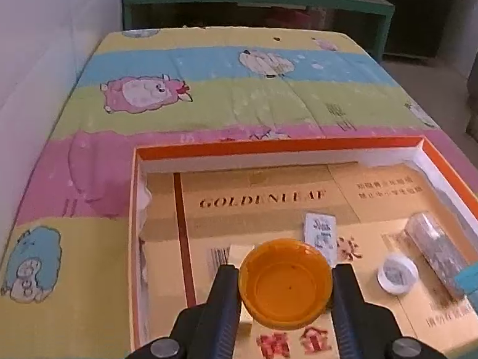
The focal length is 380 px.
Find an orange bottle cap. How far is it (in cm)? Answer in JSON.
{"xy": [286, 282], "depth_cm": 12.3}
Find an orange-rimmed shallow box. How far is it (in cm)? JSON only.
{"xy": [477, 216], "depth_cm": 32.3}
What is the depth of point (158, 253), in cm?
25.9
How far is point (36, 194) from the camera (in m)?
0.294
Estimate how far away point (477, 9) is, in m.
1.965
